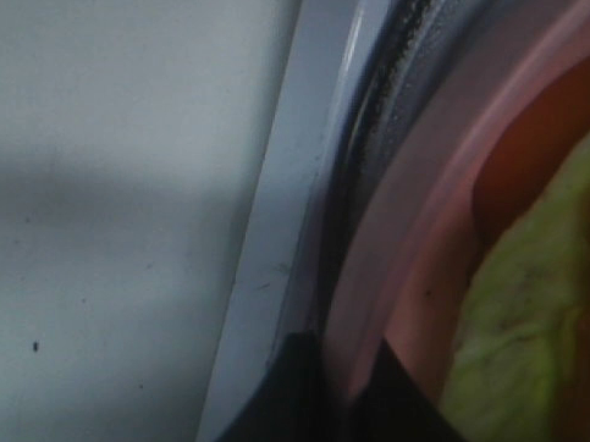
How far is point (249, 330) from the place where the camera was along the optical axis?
158 millimetres

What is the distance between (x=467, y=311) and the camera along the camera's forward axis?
4.40 inches

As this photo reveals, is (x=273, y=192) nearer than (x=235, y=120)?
Yes

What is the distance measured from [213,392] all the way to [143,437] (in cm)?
3.5

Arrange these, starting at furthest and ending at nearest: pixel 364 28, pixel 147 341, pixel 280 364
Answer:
pixel 147 341 > pixel 364 28 > pixel 280 364

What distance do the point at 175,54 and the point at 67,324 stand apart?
79 mm

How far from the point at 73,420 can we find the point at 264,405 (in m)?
0.113

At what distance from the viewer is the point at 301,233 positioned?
142mm

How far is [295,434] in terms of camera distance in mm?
81

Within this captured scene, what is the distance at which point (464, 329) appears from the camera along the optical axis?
0.370 feet

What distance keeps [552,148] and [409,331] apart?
1.68 inches

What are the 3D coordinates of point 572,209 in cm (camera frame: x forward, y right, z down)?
(10.6, 4.9, -0.2)

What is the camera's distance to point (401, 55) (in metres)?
0.138

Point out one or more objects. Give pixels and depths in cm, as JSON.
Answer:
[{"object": "sandwich", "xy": [525, 353], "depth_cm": 11.2}]

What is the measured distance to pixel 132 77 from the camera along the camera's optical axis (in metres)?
0.163

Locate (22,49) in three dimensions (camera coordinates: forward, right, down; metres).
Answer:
(0.151, -0.065, -0.041)

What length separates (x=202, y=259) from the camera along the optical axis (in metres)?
0.185

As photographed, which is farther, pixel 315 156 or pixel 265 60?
pixel 265 60
